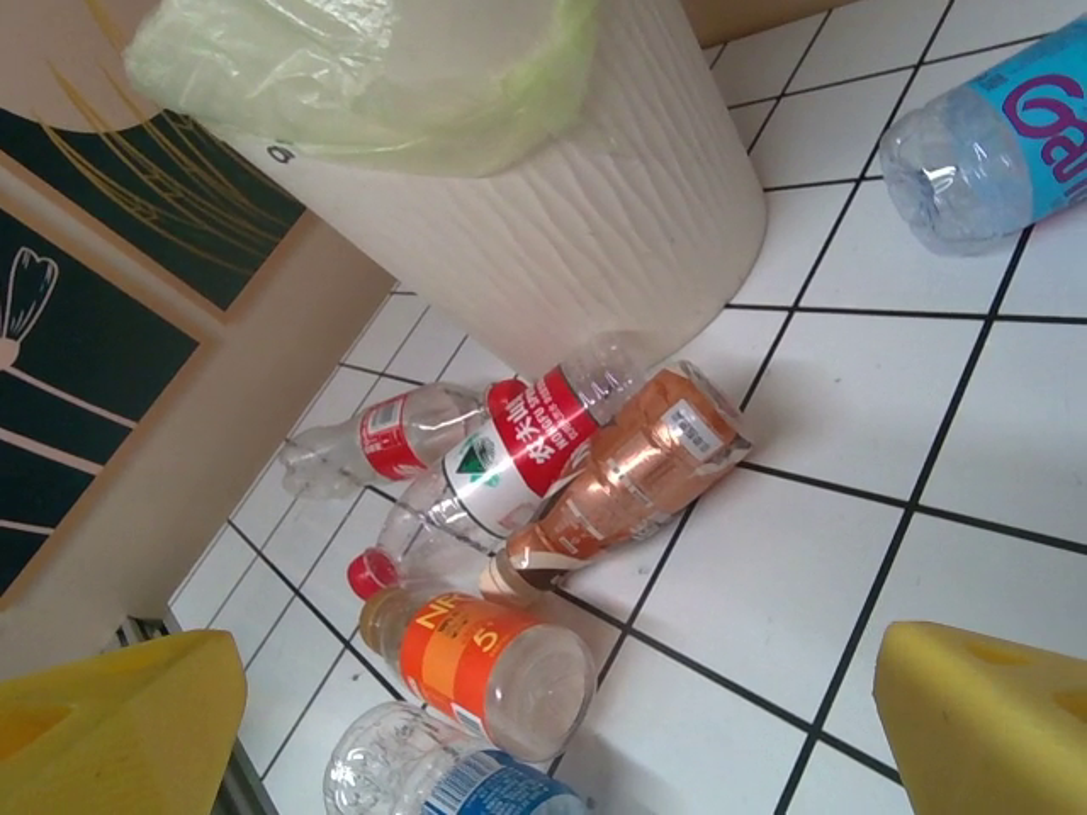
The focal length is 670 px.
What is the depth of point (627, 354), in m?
0.390
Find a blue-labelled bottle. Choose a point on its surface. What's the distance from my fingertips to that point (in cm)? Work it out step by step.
Where the fingertips would meet: pixel (558, 662), depth ≈ 9.3 cm
Blue-labelled bottle: pixel (982, 162), depth ≈ 28.2 cm
Ahead = object depth - fingertip depth = 28.2 - 9.3 = 18.9 cm
Right of the fingertips ≈ 18.5 cm
Down from the fingertips ≈ -14.2 cm
Straight-line distance = sqrt(ahead^2 + right^2 + down^2) = sqrt(18.9^2 + 18.5^2 + (-14.2)^2) = 30.0 cm
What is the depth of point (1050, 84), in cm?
26.7
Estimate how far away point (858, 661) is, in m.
0.258
